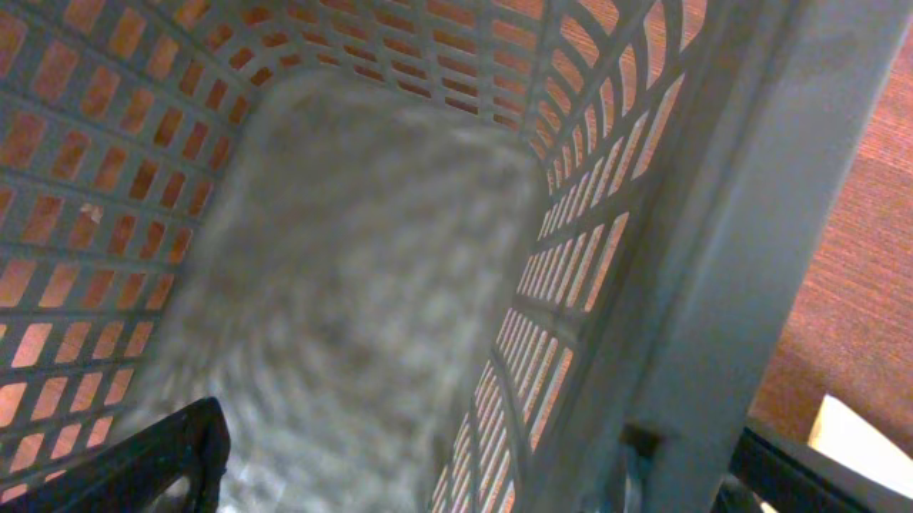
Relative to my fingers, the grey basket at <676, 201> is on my right.
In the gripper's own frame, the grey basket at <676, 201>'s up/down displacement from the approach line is 48 mm up.
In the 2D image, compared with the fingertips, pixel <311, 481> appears lower.
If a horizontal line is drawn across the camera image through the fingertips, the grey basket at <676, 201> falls above it.
